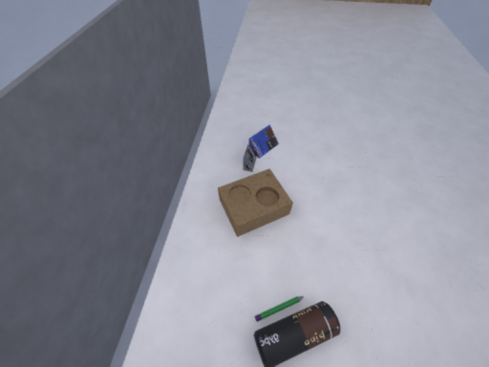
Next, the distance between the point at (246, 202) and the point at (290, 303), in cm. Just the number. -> 20.8
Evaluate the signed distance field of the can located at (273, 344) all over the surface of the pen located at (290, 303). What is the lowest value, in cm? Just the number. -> 1.7
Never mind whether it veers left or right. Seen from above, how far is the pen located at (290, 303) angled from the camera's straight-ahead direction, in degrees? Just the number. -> 68
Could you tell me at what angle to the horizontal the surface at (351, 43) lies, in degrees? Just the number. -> 0
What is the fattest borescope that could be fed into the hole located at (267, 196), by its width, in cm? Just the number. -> 5.1
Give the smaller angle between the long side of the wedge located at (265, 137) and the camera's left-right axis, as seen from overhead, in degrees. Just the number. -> 44
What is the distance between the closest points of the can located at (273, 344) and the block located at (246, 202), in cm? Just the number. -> 17.5
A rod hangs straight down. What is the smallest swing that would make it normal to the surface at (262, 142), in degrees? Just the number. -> 49
